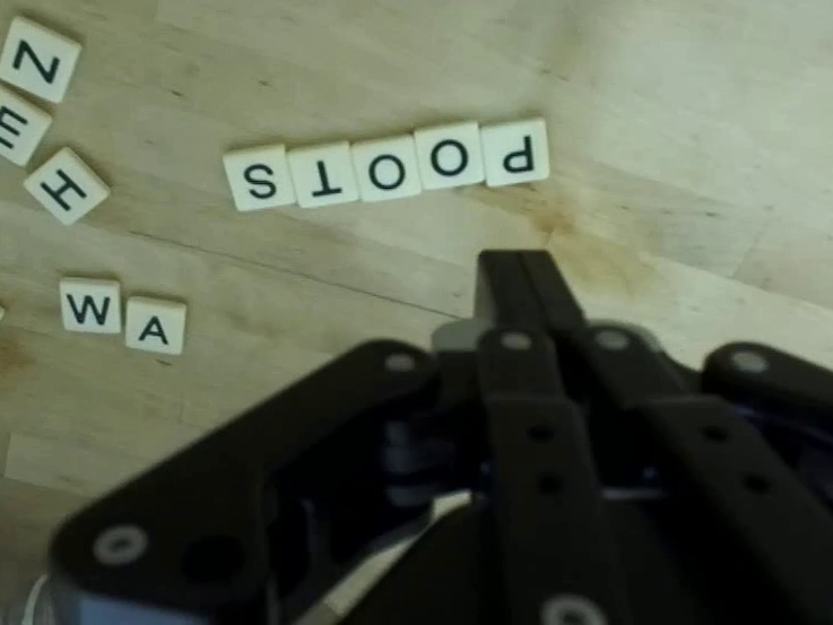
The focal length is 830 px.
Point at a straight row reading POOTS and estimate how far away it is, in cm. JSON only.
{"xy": [387, 170], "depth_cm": 24.2}
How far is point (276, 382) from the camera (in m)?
0.285
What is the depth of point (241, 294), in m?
0.268
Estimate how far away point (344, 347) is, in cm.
27.7
